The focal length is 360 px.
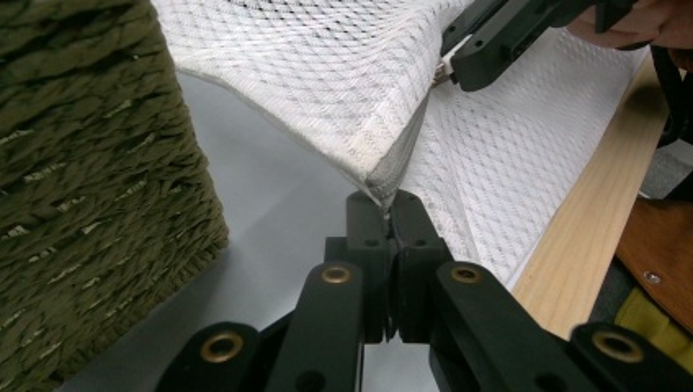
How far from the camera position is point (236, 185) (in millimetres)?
160

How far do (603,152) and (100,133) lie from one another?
28.8 centimetres

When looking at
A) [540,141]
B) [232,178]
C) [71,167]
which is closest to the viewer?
[71,167]

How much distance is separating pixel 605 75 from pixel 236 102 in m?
0.26

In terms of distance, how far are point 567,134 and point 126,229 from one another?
237 millimetres

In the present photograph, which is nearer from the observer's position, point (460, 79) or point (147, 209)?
point (147, 209)

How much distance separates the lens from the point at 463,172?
18.2cm

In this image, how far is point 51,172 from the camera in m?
0.06

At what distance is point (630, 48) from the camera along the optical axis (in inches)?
7.67

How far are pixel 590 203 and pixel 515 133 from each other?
0.07 m

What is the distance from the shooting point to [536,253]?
0.19 metres

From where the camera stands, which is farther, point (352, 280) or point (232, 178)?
point (232, 178)

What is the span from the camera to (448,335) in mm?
69

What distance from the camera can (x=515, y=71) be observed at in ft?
0.73

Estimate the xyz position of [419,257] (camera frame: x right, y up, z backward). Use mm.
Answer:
(16, -13, -78)

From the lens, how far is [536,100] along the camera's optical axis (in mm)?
221

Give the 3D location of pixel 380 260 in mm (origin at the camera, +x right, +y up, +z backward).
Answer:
(7, -15, -80)
